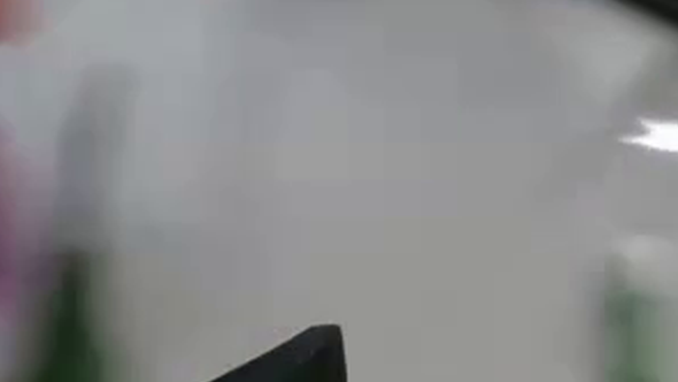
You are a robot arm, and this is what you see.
Give the depth of the surface at [348, 109] relative to the camera. (in inches) Digits only.
Answer: 18.5
Is the surface at [573, 279] farther from the camera than the surface at [674, 74], or is it the other way around?
Answer: surface at [674, 74]
which is nearer, the surface at [437, 314] or the surface at [669, 251]
Answer: surface at [437, 314]
distance camera the surface at [205, 51]
(in inches) Digits only.
Answer: 17.9
How far back from the lens is the surface at [470, 258], in inches? Digits only.
Answer: 17.3
